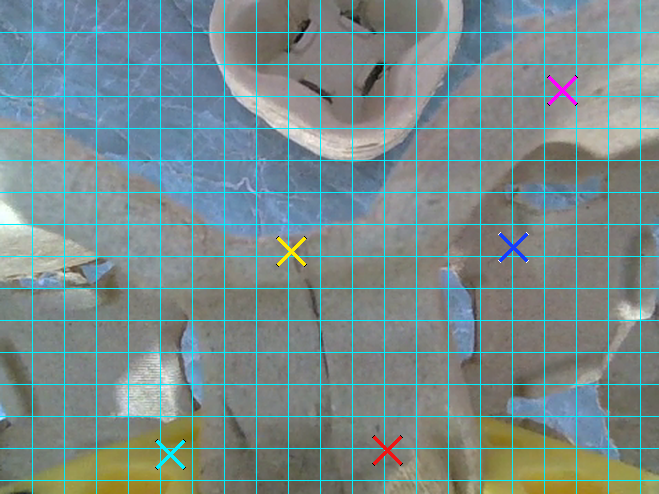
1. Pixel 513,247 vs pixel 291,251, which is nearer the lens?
Pixel 291,251
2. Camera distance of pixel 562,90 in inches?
Roughly 2.5 in
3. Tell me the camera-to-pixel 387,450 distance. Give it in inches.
Roughly 2.6 in
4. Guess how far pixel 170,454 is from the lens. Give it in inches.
Roughly 3.0 in
